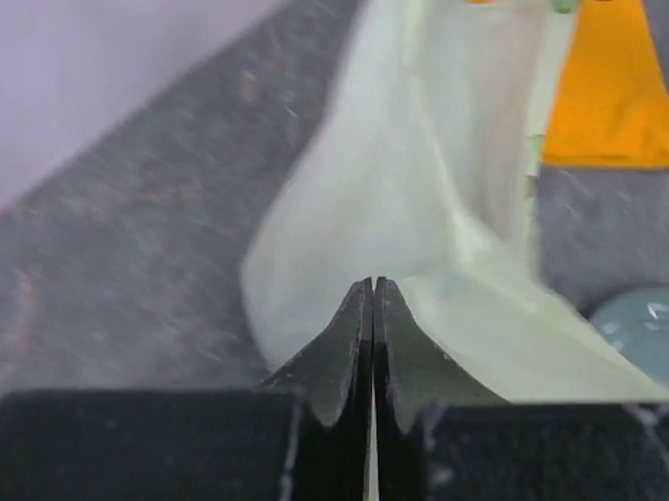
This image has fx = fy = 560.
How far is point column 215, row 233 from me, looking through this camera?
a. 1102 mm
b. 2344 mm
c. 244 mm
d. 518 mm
d. 518 mm
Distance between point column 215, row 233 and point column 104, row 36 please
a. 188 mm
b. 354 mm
a. 188 mm
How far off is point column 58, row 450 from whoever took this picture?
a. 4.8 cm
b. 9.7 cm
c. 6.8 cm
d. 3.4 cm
d. 3.4 cm
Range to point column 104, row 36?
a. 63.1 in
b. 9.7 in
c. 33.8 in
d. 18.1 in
d. 18.1 in
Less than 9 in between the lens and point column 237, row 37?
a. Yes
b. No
b. No
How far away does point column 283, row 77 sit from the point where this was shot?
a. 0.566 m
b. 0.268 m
a. 0.566 m
